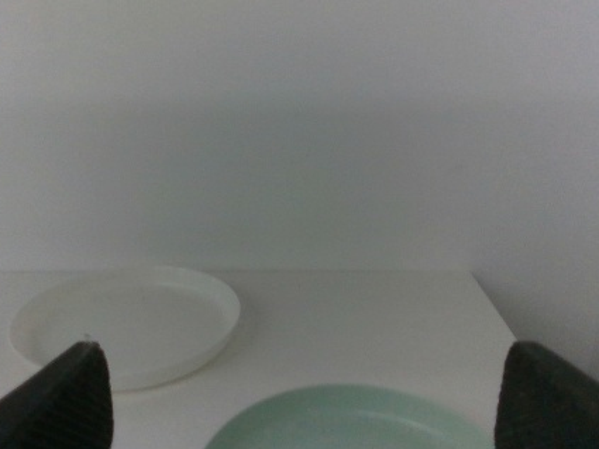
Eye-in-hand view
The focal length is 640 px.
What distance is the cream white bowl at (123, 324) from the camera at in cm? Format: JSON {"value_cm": 53.6}
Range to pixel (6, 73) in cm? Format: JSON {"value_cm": 58.4}
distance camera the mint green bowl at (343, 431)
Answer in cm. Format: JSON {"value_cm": 42.6}
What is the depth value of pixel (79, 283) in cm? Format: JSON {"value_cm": 57.7}
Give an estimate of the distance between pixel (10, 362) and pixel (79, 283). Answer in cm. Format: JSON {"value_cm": 11.4}
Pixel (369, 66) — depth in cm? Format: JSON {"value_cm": 60.4}
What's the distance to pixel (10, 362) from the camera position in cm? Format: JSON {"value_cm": 47.6}
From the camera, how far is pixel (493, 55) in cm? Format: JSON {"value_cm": 60.5}
